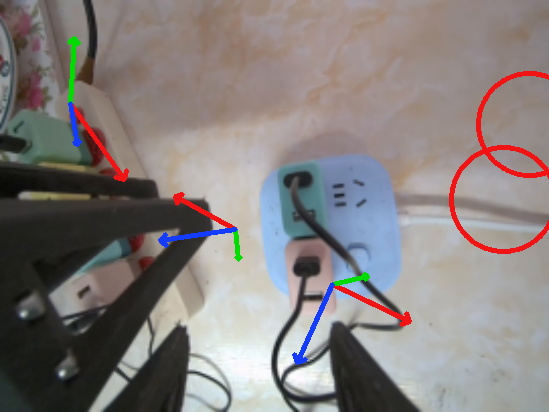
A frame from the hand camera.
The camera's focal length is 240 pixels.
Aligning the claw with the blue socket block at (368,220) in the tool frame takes 7.8 cm to the right and 0.2 cm up.
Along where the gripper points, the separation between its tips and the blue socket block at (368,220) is 8.6 cm.
